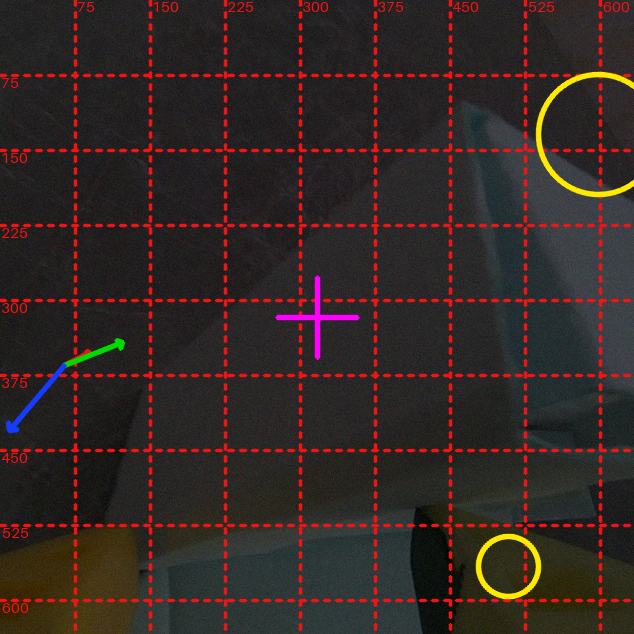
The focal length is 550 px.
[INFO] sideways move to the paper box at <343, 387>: Right by 1 centimeter.
